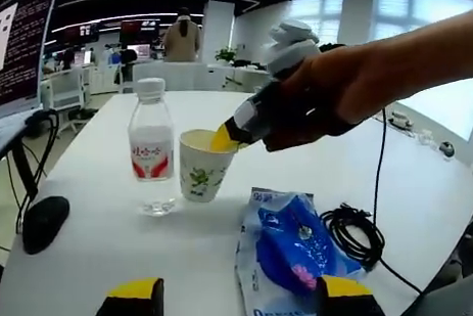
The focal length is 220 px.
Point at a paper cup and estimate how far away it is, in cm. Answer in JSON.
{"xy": [203, 167], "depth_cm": 26.1}
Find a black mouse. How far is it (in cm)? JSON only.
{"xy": [55, 205], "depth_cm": 22.5}
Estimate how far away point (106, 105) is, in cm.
73.0
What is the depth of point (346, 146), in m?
0.62
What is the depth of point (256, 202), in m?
0.30
